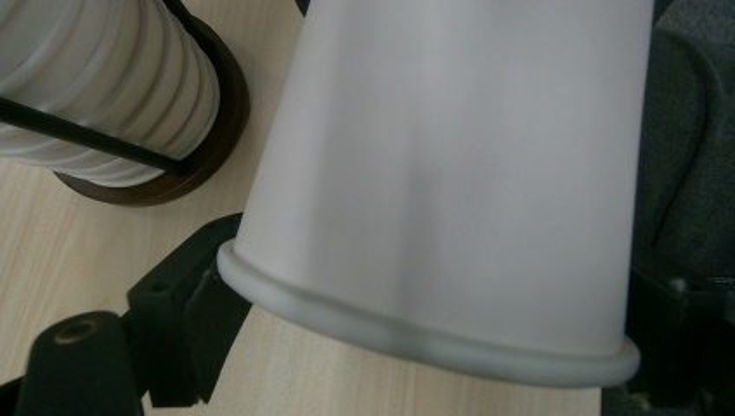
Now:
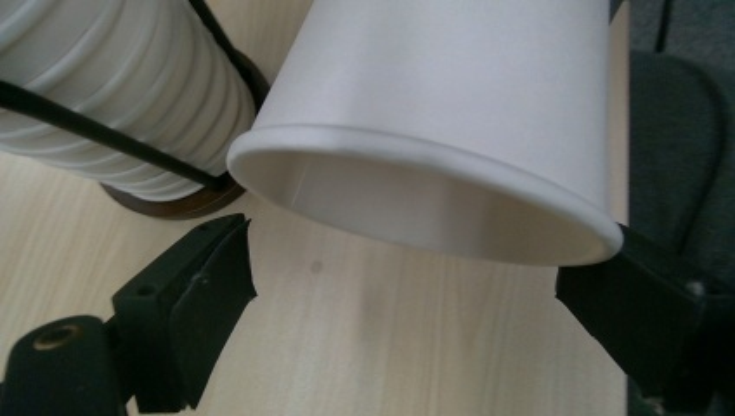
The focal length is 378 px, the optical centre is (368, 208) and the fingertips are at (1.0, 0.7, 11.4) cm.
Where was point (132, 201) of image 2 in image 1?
[86, 188]
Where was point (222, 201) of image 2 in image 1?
[187, 186]
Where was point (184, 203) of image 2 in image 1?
[145, 189]
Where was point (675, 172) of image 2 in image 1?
[658, 151]
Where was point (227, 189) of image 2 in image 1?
[192, 173]
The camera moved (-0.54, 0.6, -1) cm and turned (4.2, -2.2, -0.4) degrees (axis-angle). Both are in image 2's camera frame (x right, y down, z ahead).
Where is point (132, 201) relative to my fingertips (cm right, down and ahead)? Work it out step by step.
In image 1: (86, 188)
Lens distortion: small
Corrected for the turn = (86, 188) rotated by (-4.2, 2.2, 0.4) degrees = (108, 214)
Parallax in x = 108 - 132 = -24 px
Pixels from centre = 108 - 368 = -260 px
Depth = (focal length * move right - pixels from centre * move ahead) / parallax = (378 * (-0.54) - (-260) * (-1)) / (-24) = (-204.12 - 260) / (-24) = -464.12 / (-24) = 19.3 cm
Right of the camera ~ -12.2 cm
Down from the camera ~ -0.3 cm
Offset = (right, down, depth) - fingertips = (-12.2, -0.3, 19.3) - (1.0, 0.7, 11.4) = (-13.2, -1.0, 7.9) cm
Would closing now pinch that exact spot? no
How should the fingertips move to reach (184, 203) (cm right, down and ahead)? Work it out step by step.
In image 1: (145, 189)
Lens distortion: small
Corrected for the turn = (145, 189) rotated by (-4.2, 2.2, 0.4) degrees = (164, 215)
Parallax in x = 164 - 184 = -20 px
Pixels from centre = 164 - 368 = -204 px
Depth = (focal length * move right - pixels from centre * move ahead) / parallax = (378 * (-0.54) - (-204) * (-1)) / (-20) = (-204.12 - 204) / (-20) = -408.12 / (-20) = 20.4 cm
Right of the camera = (x - centre x) * depth / focal length = (184 - 368) * 20.4 / 378 = -9.9 cm
Down from the camera = (y - centre y) * depth / focal length = (203 - 208) * 20.4 / 378 = -0.3 cm
Offset = (right, down, depth) - fingertips = (-9.9, -0.3, 20.4) - (1.0, 0.7, 11.4) = (-10.9, -1.0, 9.0) cm
Would closing now pinch that exact spot? no
